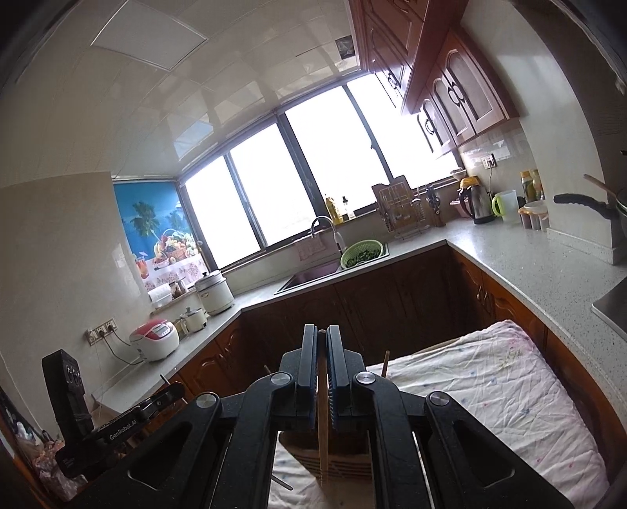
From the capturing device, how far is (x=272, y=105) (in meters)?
1.821

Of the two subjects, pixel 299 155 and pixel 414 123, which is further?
pixel 299 155

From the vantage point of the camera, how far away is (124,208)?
1545mm

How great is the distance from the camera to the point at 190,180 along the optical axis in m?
2.313

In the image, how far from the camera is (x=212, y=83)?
112.7 centimetres

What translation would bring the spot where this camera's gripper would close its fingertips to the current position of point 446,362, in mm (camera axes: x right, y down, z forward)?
(290, 177, 334)

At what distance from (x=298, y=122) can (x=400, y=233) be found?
4.490 feet

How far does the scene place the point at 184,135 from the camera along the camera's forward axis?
1.606 m

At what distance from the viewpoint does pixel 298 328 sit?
1.583m

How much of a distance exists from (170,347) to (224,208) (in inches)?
62.14

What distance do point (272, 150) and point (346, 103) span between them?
822 mm

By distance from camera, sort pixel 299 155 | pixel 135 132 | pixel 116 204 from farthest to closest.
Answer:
1. pixel 299 155
2. pixel 116 204
3. pixel 135 132

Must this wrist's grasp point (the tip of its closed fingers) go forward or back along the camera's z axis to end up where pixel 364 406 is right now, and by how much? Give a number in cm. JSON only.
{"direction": "back", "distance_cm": 6.0}

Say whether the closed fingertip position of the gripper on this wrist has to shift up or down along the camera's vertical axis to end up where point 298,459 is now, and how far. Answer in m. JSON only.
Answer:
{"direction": "down", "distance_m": 0.269}

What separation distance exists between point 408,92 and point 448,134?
355 millimetres

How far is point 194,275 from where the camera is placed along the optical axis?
7.233 ft

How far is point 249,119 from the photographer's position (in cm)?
189.6

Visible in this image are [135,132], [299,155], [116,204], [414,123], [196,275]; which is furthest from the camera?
[196,275]

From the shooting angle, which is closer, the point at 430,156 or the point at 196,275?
the point at 430,156

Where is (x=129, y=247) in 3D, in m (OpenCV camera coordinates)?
(-1.458, -0.164, 1.444)

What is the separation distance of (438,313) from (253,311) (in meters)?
1.223

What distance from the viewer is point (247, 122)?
1.957m

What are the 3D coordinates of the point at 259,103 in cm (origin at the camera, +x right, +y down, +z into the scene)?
(-51.5, -143.2, 169.5)

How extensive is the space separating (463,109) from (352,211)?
1225 millimetres

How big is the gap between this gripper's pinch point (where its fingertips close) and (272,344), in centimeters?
165.7

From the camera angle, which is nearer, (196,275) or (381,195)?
(381,195)

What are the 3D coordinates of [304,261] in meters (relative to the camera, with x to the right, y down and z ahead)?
(-0.116, -0.059, 2.038)
